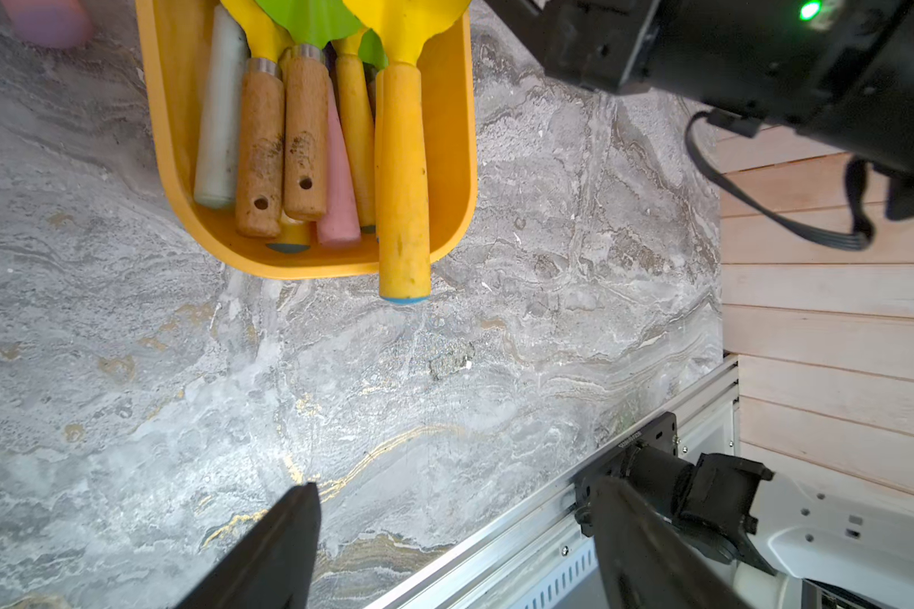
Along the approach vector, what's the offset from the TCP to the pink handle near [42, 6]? 4.9in or so.
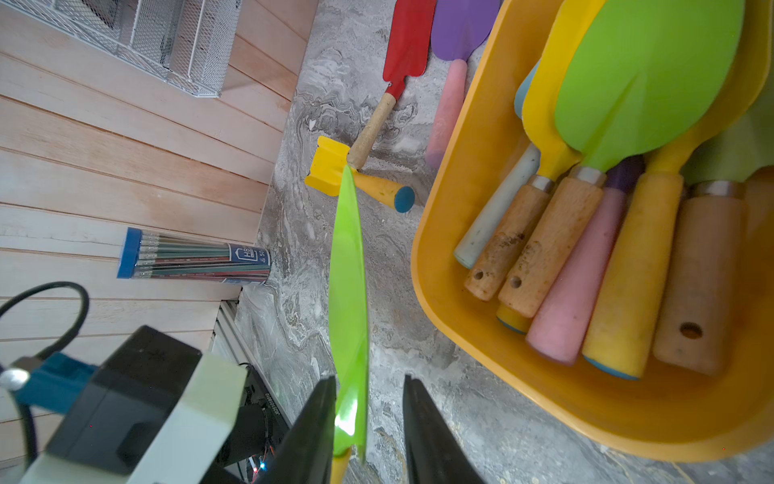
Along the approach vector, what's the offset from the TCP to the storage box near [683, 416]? 0.3in or so.
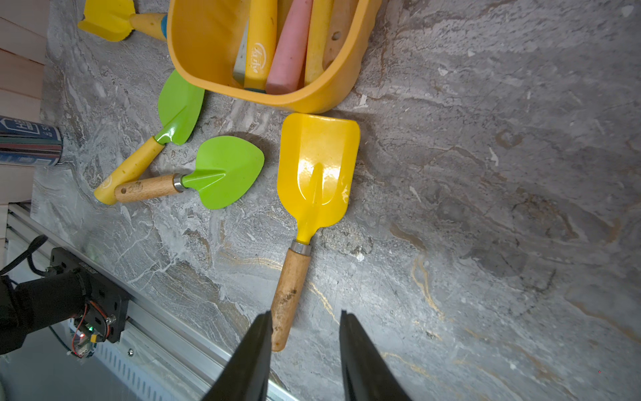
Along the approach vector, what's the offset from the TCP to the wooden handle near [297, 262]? 3.4in or so.
